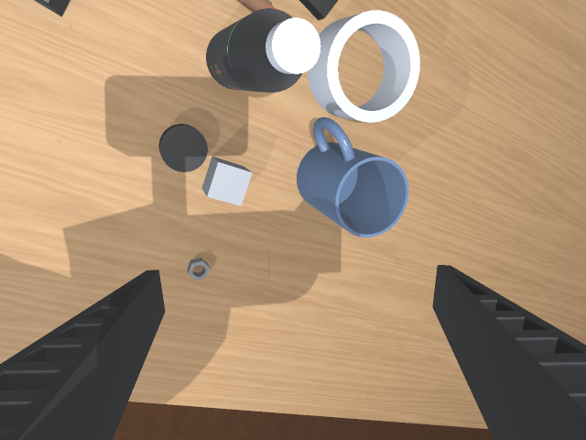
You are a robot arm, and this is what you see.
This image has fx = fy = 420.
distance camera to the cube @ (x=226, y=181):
38.9 cm
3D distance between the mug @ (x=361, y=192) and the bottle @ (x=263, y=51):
22.8 cm
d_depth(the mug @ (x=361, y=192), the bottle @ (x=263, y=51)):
19.6 cm
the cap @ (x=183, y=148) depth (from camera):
38.5 cm
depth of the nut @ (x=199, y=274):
43.8 cm
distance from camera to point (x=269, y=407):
52.7 cm
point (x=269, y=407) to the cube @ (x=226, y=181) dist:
30.3 cm
